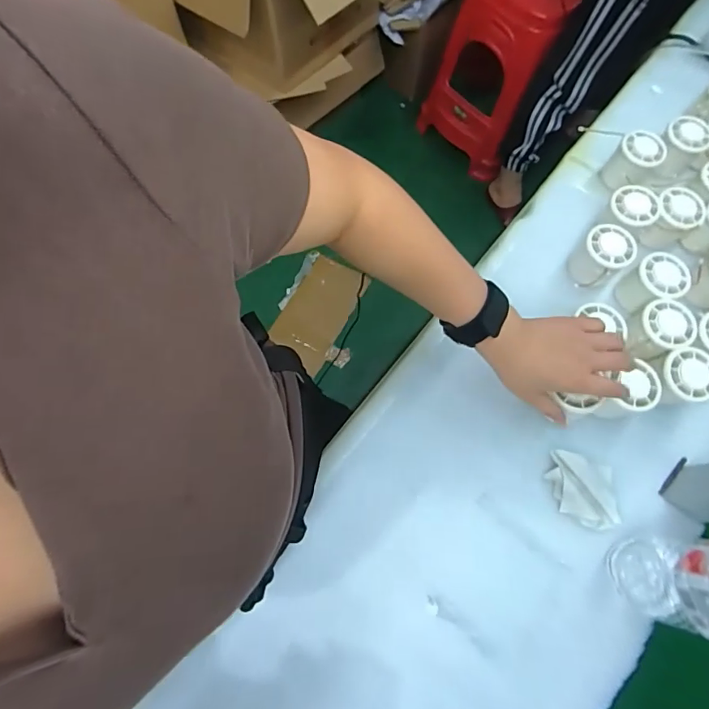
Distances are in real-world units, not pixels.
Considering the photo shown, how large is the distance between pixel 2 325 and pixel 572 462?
48.3 cm

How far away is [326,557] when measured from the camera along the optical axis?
1.492 ft

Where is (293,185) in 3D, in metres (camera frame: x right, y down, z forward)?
(-0.027, -0.076, 0.203)

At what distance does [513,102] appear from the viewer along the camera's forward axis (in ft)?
4.226

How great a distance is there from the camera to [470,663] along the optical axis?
420 millimetres

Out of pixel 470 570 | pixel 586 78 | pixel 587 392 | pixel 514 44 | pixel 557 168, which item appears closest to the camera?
pixel 587 392

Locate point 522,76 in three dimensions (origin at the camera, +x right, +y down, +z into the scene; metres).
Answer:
(0.472, -0.777, 1.233)

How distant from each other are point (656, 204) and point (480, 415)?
32.7 centimetres

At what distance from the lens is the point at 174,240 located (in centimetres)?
14.2

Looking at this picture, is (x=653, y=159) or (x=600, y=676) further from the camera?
(x=653, y=159)

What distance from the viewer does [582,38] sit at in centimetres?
102.8

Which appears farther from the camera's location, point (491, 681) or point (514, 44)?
point (514, 44)

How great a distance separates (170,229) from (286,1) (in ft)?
3.599

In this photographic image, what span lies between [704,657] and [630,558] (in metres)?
0.587

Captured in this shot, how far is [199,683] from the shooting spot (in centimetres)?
40.6

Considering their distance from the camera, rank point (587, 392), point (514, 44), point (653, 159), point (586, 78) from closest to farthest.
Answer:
1. point (587, 392)
2. point (653, 159)
3. point (586, 78)
4. point (514, 44)

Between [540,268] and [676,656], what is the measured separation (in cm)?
76.3

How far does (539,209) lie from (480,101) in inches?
48.56

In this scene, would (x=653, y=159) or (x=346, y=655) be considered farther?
(x=653, y=159)

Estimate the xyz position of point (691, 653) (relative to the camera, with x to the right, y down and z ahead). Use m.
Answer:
(0.588, 0.519, 0.806)

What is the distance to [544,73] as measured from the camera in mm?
1199

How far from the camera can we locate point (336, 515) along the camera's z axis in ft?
1.544

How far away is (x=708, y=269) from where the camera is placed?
0.504 m
